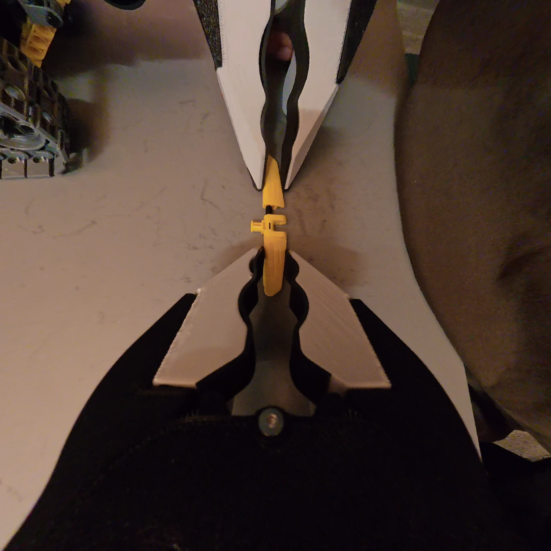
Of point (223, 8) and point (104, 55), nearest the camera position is point (223, 8).
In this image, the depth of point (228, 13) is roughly 4.1 inches.
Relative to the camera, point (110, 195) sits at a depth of 5.7 inches.
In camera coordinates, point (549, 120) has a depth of 4.8 inches.
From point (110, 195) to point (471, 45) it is 10.0 inches.
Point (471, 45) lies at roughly 6.0 inches from the camera.
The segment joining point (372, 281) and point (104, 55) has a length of 9.8 inches.
